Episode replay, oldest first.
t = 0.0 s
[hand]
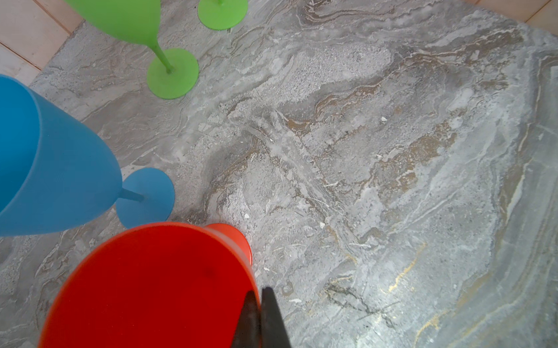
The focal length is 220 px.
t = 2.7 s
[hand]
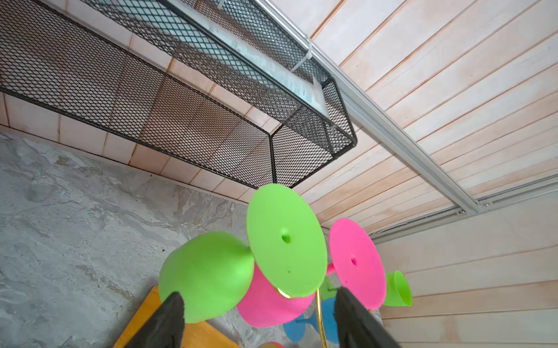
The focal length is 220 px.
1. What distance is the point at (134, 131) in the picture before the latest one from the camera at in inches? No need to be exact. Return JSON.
{"value_in": 11}
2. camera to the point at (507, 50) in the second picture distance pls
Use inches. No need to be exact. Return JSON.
{"value_in": 15}
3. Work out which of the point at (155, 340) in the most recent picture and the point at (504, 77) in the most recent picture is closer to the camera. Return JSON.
{"value": "point at (155, 340) in the most recent picture"}
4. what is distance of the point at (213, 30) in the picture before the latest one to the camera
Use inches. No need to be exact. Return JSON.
{"value_in": 12}
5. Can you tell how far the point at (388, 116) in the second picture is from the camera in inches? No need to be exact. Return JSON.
{"value_in": 16}
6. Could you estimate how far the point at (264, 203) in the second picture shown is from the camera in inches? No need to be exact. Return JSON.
{"value_in": 6}
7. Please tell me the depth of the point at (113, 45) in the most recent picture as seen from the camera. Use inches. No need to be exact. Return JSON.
{"value_in": 9}
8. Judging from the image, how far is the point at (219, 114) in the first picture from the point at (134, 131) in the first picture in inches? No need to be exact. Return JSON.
{"value_in": 5}
